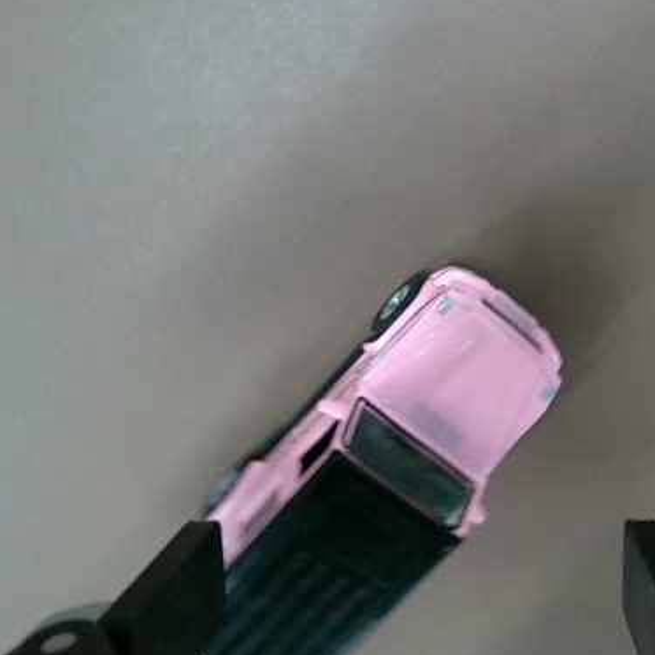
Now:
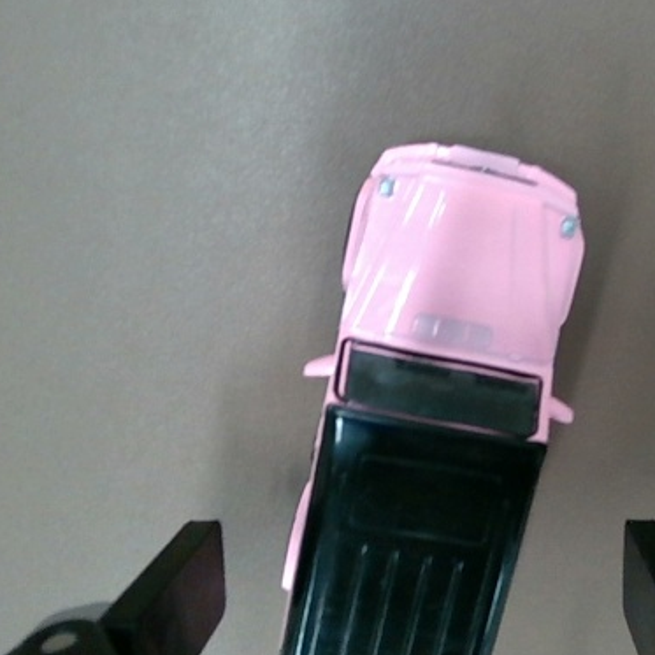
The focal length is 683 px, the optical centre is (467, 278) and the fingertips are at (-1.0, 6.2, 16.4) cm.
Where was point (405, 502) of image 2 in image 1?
[351, 538]
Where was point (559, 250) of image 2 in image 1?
[533, 405]
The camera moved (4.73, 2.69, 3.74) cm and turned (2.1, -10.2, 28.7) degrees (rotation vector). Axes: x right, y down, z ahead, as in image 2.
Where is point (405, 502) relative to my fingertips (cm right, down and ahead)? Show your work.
Same point in image 1: (351, 538)
Lens distortion: small
Corrected for the turn = (351, 538) rotated by (-2.1, 10.2, -28.7) degrees = (615, 561)
Disparity in x = 615 - 405 = 210 px
Pixels from centre = 615 - 467 = 148 px
Depth = (focal length · move right - pixels from centre · move ahead) / disparity = (683 · 4.73 - 148 · 3.74) / 210 = (3230.59 - 553.52) / 210 = 2677.07 / 210 = 12.7 cm
Right of the camera = (x - centre x) · depth / focal length = (405 - 467) · 12.7 / 683 = -1.2 cm
Down from the camera = (y - centre y) · depth / focal length = (502 - 278) · 12.7 / 683 = 4.2 cm
From the fingertips = (right, down, depth) - fingertips = (-1.2, 4.2, 12.7) - (-1.0, 6.2, 16.4) = (-0.2, -2.0, -3.7) cm
Would the fingertips close on that exact spot? no
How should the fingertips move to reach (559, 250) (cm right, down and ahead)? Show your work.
Same point in image 1: (533, 405)
Lens distortion: small
Corrected for the turn = (533, 405) rotated by (-2.1, 10.2, -28.7) degrees = (718, 355)
Disparity in x = 718 - 559 = 159 px
Pixels from centre = 718 - 467 = 251 px
Depth = (focal length · move right - pixels from centre · move ahead) / disparity = (683 · 4.73 - 251 · 3.74) / 159 = (3230.59 - 938.74) / 159 = 2291.85 / 159 = 14.4 cm
Right of the camera = (x - centre x) · depth / focal length = (559 - 467) · 14.4 / 683 = 1.9 cm
Down from the camera = (y - centre y) · depth / focal length = (250 - 278) · 14.4 / 683 = -0.6 cm
From the fingertips = (right, down, depth) - fingertips = (1.9, -0.6, 14.4) - (-1.0, 6.2, 16.4) = (2.9, -6.8, -2.0) cm
Would the fingertips close on that exact spot? no
